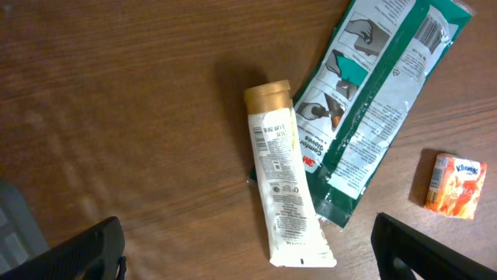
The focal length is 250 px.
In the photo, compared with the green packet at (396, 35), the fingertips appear lower.
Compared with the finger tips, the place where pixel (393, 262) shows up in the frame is lower.
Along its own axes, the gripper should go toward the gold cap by 17 millimetres to the right and 4 millimetres up.
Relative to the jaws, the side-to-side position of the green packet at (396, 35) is 170 millimetres to the right.
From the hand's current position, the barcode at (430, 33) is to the right.
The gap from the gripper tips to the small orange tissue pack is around 339 millimetres.
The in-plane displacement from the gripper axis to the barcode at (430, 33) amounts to 214 millimetres to the right and 56 millimetres up.
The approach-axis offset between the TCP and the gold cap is 163 millimetres.
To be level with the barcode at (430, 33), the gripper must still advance 250 millimetres.
